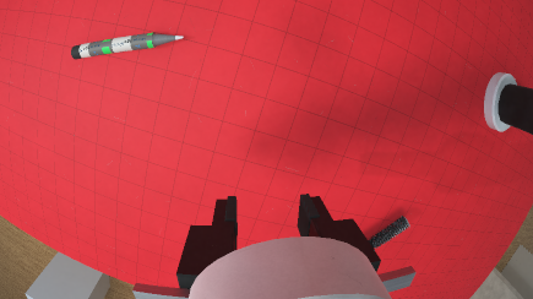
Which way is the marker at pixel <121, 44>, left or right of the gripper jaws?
Left
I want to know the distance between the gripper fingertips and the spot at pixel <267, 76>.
Approx. 0.136 m
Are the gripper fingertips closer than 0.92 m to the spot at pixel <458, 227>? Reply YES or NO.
YES
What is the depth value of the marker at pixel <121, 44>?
Approx. 0.218 m
